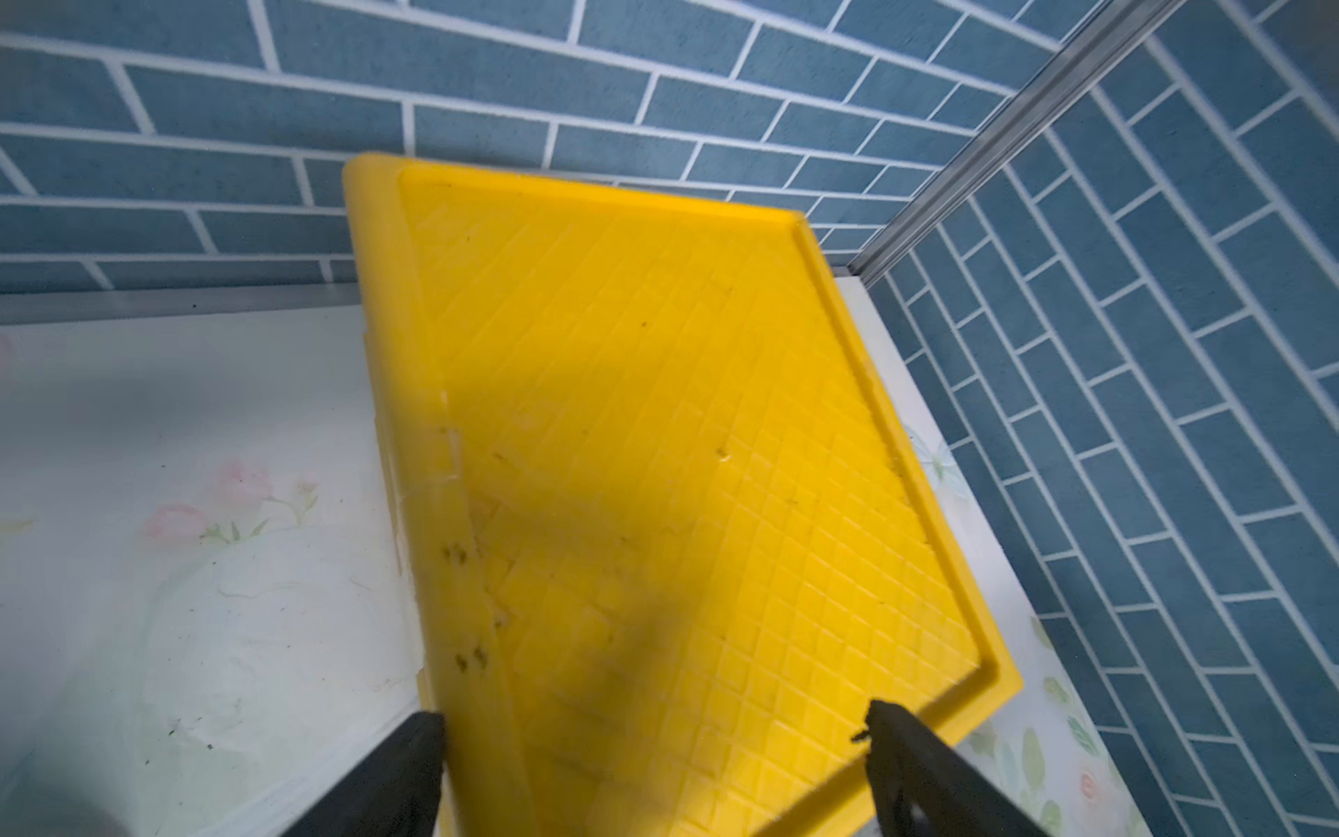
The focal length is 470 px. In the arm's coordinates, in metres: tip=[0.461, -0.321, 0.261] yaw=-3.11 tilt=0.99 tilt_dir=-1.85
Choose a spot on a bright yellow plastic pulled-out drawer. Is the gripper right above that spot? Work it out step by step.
Bright yellow plastic pulled-out drawer: pixel (676, 542)
Where the gripper would land: (616, 710)
Gap right in the image: about 0.017 m
Gap up in the image: about 0.039 m
Image right, in the arm's axes = (cos(yaw), sin(yaw)) = (cos(-3.11), sin(-3.11)) = (-1.000, -0.032)
Image up, in the arm's axes = (-sin(yaw), cos(yaw)) = (0.032, -1.000)
Move = gap right * image right + gap up * image up = 0.017 * (-1.000, -0.032) + 0.039 * (0.032, -1.000) = (-0.016, -0.040) m
Target = tip + move = (0.461, -0.321) + (-0.016, -0.040) = (0.445, -0.361) m
Length of the move = sqrt((-0.016)^2 + (-0.040)^2) = 0.043 m
Lined up (within 0.02 m)? 0.043 >= 0.02, so no
